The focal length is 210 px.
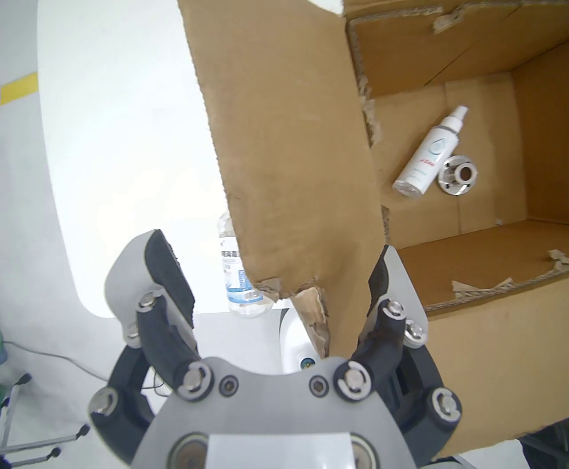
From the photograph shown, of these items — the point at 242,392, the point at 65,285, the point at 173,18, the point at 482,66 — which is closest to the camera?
the point at 242,392

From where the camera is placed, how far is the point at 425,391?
65 mm

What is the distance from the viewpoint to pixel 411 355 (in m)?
0.074

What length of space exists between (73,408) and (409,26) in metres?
2.054

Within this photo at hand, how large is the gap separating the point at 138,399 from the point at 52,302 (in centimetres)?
152.8

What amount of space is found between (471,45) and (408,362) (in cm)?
29.4

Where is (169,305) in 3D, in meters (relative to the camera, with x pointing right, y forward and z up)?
(-0.041, 0.080, -0.027)

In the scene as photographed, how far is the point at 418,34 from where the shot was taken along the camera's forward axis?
0.157m

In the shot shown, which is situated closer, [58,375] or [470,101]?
[470,101]

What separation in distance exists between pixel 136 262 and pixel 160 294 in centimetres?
1.8

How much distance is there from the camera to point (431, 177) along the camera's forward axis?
0.882 feet

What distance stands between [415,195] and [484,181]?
0.388 ft

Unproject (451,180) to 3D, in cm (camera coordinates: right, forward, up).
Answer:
(24.9, 29.1, 8.1)

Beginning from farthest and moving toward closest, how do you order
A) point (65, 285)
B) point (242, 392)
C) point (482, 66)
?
point (65, 285) > point (482, 66) > point (242, 392)

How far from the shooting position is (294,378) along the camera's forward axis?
2.32 inches

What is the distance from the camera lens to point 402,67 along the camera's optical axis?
0.695 feet

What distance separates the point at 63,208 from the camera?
335 mm

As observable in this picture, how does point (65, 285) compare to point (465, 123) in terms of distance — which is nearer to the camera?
point (465, 123)

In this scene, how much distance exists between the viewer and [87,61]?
0.292 metres

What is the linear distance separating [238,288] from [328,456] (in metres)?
0.239

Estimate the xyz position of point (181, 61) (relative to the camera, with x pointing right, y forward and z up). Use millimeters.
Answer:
(-138, 289, 251)

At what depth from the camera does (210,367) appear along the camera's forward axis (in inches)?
2.34

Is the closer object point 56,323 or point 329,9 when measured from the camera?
point 329,9
